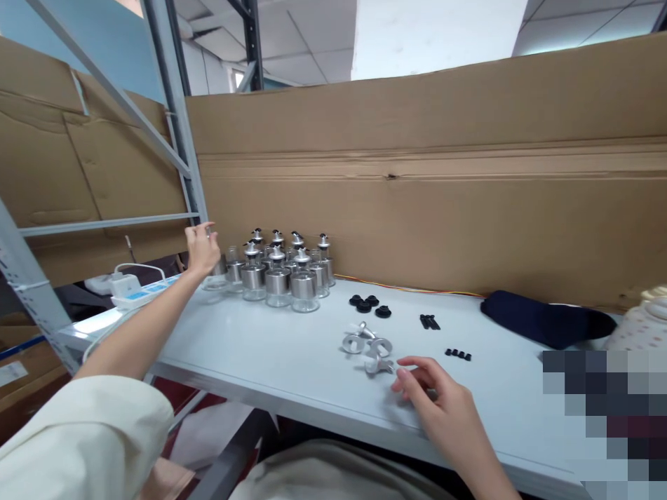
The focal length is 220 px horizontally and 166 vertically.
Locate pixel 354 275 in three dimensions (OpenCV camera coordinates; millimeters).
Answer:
(59, 94, 618)

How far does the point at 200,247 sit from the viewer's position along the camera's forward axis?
16.12 inches

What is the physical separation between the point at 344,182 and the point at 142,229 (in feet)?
1.743

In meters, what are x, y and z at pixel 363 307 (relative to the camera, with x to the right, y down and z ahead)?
(0.063, 0.160, 0.471)

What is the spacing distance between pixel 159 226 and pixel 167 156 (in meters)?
0.236

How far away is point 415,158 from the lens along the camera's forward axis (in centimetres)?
47.7

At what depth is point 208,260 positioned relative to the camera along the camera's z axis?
0.407 meters

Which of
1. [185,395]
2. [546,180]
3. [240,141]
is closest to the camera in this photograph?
[546,180]

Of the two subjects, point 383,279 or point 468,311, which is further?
point 383,279

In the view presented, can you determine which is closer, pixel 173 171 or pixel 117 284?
pixel 117 284

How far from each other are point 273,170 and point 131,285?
19.08 inches

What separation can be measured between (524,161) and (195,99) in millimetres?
757

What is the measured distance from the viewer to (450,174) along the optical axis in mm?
470

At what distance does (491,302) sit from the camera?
0.478m

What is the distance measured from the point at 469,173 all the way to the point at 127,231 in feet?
2.592

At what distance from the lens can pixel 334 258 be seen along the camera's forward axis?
60.9 cm

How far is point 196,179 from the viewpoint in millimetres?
608

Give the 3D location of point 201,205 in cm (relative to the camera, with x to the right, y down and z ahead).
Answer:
(-39.0, -17.3, 64.2)

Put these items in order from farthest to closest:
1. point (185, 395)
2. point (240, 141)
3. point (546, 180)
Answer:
point (185, 395) > point (240, 141) > point (546, 180)

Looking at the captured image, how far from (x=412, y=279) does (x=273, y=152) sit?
0.547 meters

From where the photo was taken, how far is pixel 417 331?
41.4cm

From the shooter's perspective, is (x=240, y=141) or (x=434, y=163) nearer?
(x=434, y=163)

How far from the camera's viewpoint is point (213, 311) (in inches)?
18.47
